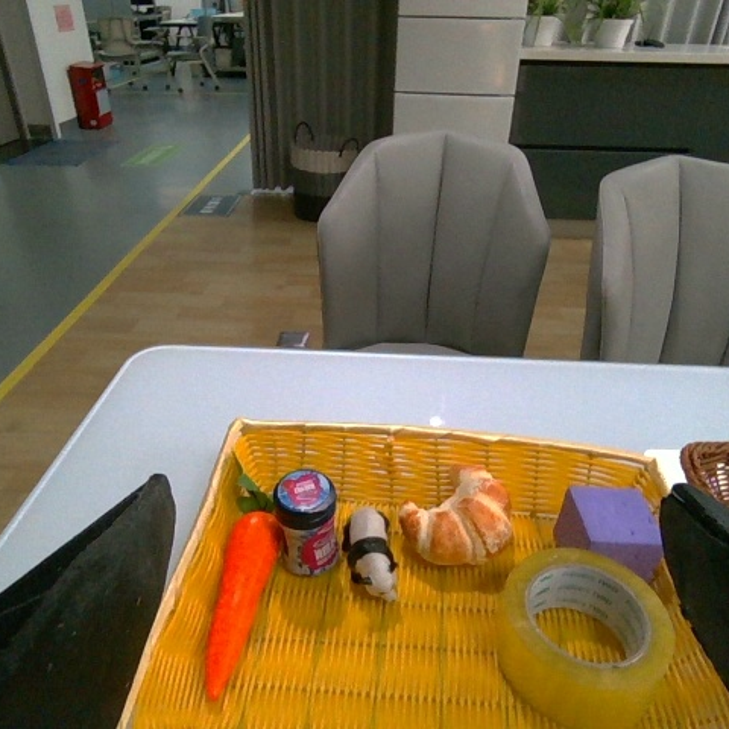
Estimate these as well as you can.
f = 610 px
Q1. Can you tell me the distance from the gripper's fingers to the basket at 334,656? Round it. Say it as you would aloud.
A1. thirty-eight centimetres

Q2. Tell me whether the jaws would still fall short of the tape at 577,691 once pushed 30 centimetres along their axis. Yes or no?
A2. no

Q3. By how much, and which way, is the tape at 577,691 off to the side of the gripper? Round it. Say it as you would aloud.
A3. thirteen centimetres to the right

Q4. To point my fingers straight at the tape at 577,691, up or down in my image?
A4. down

